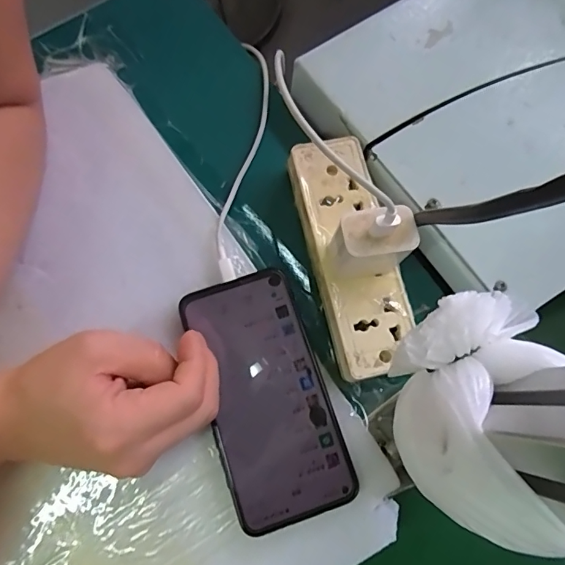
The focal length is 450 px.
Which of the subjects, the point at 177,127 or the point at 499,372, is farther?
the point at 177,127

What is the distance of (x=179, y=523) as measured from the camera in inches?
11.05

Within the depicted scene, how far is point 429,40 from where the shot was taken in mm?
356

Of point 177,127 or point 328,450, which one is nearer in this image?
point 328,450

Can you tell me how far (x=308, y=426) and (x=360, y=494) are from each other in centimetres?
5.2

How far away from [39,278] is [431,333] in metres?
0.27

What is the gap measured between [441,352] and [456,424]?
0.03 metres

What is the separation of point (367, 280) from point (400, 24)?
0.21 meters

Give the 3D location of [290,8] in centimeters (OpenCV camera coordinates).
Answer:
(2.4, -85.6, 141.6)

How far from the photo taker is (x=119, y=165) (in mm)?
339

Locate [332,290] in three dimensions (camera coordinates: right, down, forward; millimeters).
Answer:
(33, 5, 297)

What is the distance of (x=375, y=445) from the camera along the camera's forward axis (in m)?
0.29

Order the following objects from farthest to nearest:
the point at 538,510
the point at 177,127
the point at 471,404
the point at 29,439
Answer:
the point at 177,127 → the point at 29,439 → the point at 471,404 → the point at 538,510

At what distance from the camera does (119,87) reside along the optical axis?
359 millimetres

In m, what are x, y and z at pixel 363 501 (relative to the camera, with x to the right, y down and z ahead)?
(0.050, 0.135, 0.279)

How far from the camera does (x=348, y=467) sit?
28.1cm

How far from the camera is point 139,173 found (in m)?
0.34

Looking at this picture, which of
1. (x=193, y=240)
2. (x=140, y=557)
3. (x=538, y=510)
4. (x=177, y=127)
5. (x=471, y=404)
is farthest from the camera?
(x=177, y=127)

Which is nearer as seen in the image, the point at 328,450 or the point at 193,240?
the point at 328,450

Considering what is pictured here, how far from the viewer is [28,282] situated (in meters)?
0.32

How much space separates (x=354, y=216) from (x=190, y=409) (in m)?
0.14

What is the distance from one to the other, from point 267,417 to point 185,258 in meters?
0.12

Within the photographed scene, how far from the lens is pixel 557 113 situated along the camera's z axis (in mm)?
347
